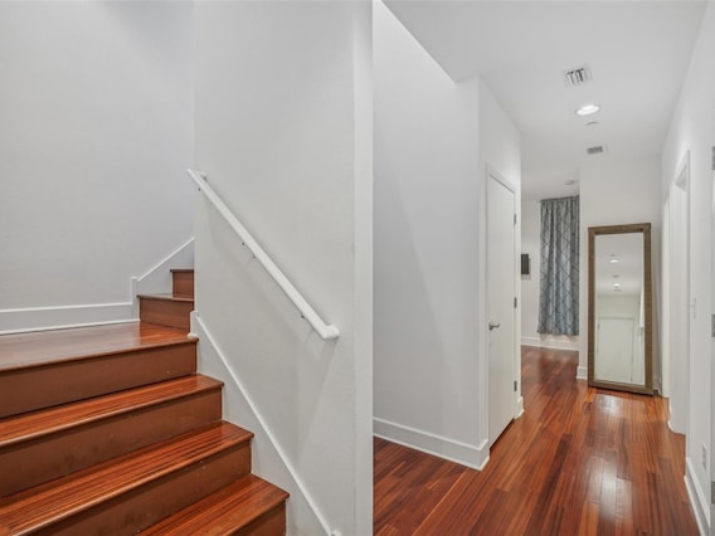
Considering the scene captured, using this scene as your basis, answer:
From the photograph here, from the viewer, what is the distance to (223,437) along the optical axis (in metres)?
1.73

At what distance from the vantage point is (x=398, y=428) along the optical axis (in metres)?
2.77

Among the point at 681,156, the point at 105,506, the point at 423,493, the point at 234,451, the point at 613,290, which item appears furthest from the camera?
the point at 613,290

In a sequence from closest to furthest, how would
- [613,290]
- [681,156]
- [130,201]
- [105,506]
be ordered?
1. [105,506]
2. [681,156]
3. [130,201]
4. [613,290]

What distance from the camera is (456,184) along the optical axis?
8.20ft

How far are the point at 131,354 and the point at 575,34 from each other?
3.03m

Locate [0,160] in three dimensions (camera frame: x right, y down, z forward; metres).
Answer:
(-2.34, -0.71, 2.42)

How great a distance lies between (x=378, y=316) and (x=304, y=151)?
66.2 inches

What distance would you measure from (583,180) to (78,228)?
5.24m

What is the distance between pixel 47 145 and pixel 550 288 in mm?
6728

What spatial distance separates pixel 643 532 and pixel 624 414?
1841 mm

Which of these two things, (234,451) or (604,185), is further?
(604,185)

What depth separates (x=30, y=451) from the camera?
1.34 metres

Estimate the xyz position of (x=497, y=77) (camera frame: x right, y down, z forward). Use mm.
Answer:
(1007, -1362, 2476)

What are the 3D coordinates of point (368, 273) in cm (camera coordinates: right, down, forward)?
(5, 2, 150)

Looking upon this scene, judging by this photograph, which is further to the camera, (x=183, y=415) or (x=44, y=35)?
(x=44, y=35)

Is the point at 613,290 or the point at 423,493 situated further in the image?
the point at 613,290

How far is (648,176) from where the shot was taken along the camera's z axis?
393 centimetres

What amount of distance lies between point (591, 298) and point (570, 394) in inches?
46.9

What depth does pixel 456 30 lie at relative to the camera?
79.6 inches

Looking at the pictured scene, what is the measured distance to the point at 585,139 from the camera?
3.55 m

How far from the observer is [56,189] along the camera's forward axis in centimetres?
264

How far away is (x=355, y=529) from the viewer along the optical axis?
1.41 meters
